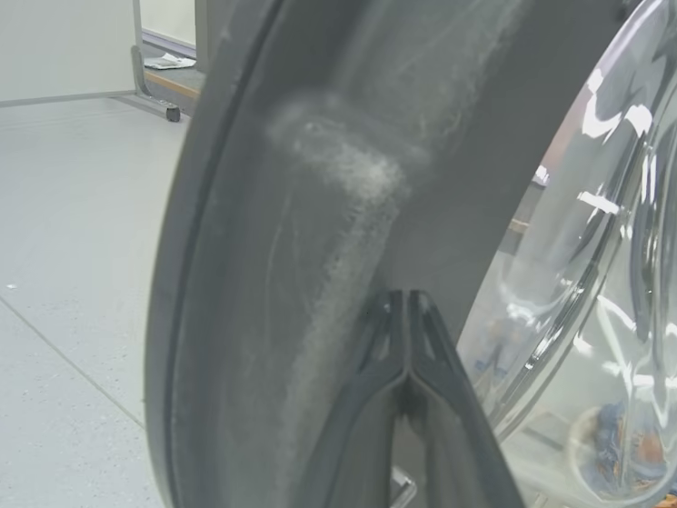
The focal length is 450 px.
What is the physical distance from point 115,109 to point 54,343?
50.25 inches

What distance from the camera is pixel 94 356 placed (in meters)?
0.779

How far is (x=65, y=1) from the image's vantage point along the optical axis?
147.0 centimetres

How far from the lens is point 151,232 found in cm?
109.5

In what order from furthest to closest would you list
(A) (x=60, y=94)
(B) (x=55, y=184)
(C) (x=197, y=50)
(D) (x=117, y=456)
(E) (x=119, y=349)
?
1. (C) (x=197, y=50)
2. (A) (x=60, y=94)
3. (B) (x=55, y=184)
4. (E) (x=119, y=349)
5. (D) (x=117, y=456)

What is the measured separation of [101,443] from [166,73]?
5.102ft

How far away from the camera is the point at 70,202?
1.180m

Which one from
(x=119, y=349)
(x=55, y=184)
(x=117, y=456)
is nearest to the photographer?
(x=117, y=456)

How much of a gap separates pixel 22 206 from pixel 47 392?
1.996 ft

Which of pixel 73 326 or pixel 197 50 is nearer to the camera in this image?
pixel 73 326

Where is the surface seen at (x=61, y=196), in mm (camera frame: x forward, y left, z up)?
(1198, 667, 139)

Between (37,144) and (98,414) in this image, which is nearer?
(98,414)

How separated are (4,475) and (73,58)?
1.398 metres

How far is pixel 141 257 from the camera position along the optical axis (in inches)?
40.02

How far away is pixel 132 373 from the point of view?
29.71 inches

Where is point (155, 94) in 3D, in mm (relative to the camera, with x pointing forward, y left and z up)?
(1803, 679, 601)

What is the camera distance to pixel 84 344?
79.8 cm

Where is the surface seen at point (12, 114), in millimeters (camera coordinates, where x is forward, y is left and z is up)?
(1623, 1063, 461)

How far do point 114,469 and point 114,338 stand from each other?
255mm

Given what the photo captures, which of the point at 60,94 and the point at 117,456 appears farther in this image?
the point at 60,94

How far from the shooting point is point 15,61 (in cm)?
148.3

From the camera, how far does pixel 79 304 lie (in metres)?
0.877

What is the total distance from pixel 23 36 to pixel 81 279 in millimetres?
980
